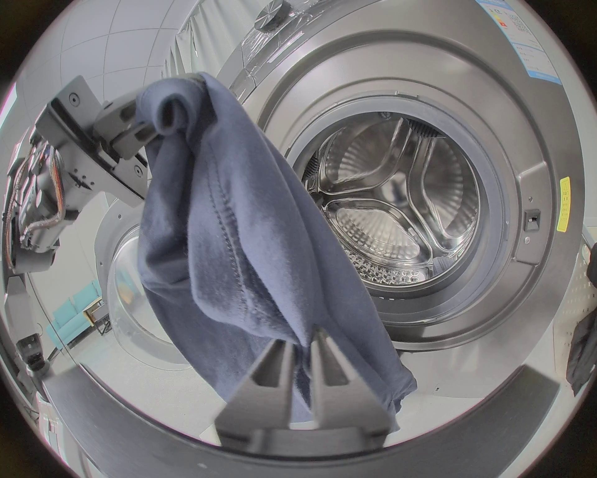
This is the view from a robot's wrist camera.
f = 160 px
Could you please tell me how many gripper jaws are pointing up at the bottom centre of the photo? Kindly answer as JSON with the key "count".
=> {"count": 2}
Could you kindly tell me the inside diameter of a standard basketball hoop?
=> About 46 cm (18 inches)
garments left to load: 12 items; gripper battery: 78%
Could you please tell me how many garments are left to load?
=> 12 items
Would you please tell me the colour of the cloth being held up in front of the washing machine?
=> Greyish blue
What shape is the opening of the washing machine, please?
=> Round
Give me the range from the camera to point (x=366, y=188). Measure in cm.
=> Around 44.4 centimeters.
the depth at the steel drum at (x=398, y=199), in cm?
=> The steel drum at (x=398, y=199) sits about 39.3 centimeters away.
